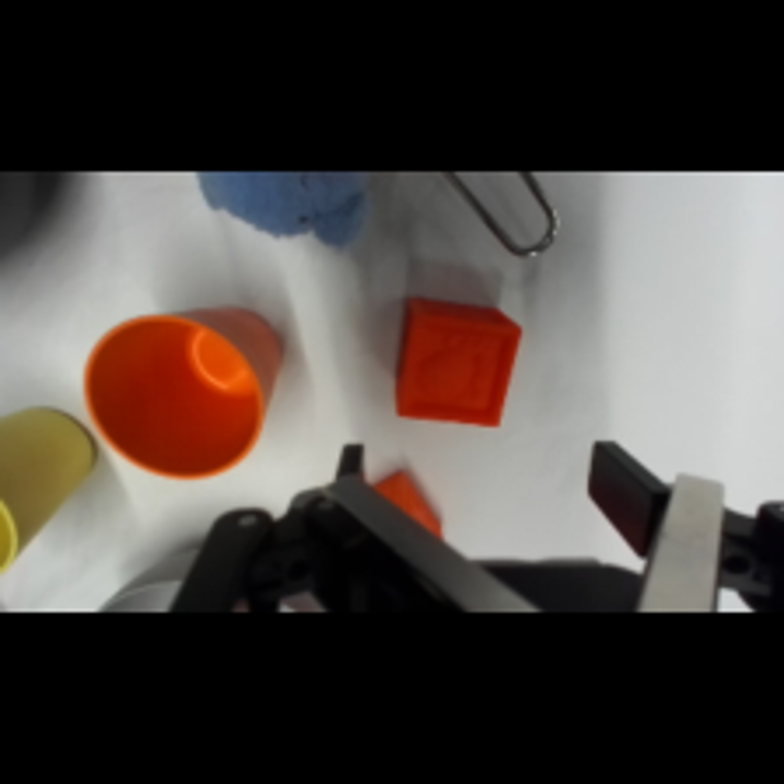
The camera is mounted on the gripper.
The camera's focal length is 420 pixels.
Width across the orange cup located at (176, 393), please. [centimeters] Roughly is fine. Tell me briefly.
Close to 9 centimeters.

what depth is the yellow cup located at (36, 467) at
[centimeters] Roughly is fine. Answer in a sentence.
That's 23 centimeters.

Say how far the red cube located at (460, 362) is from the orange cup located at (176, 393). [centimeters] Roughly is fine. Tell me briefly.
~16 centimeters

